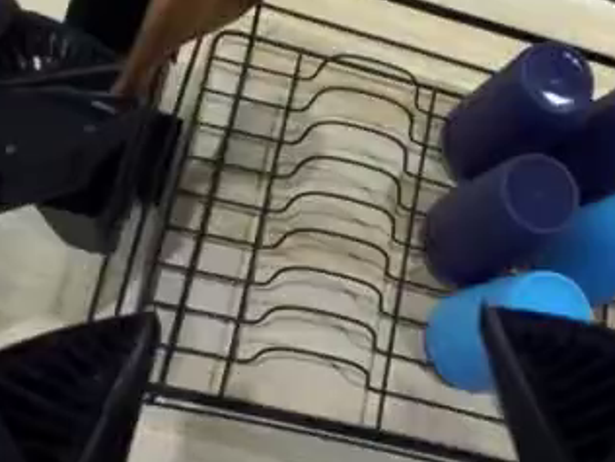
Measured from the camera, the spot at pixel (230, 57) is 57 cm away.
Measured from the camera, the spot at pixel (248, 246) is 53 cm away.
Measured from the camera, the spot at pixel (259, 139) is 56 cm away.
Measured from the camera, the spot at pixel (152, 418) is 48 cm away.
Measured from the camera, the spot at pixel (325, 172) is 56 cm away.
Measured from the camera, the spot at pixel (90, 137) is 32 cm away.
